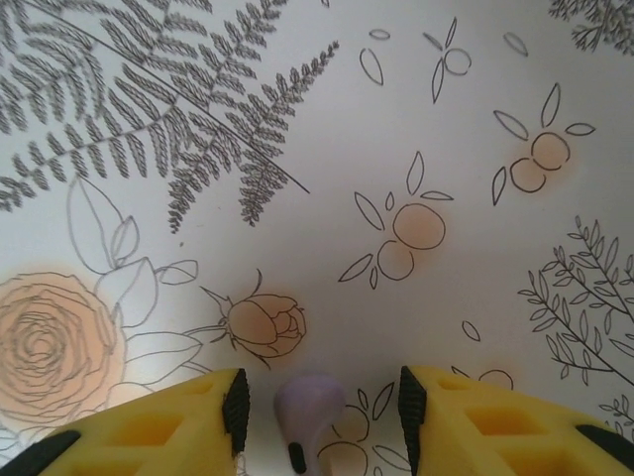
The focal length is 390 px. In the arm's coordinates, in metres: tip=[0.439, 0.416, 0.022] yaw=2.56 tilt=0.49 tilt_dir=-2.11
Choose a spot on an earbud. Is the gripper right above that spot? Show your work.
Earbud: pixel (311, 401)
Where the gripper would land: (324, 382)
Gap right in the image ≈ -0.003 m
Gap up in the image ≈ -0.004 m
Image right, in the arm's axes = (cos(yaw), sin(yaw)) = (cos(2.56), sin(2.56)) = (-0.836, 0.549)
Image up, in the arm's axes = (-sin(yaw), cos(yaw)) = (-0.549, -0.836)
Move = gap right × image right + gap up × image up = -0.003 × (-0.836, 0.549) + (-0.004) × (-0.549, -0.836) = (0.005, 0.002) m
Goal = tip + move = (0.439, 0.416) + (0.005, 0.002) = (0.444, 0.418) m
Distance to move = √(0.005² + 0.002²) = 0.005 m
Lined up (within 0.02 m)? 0.005 < 0.02, so yes
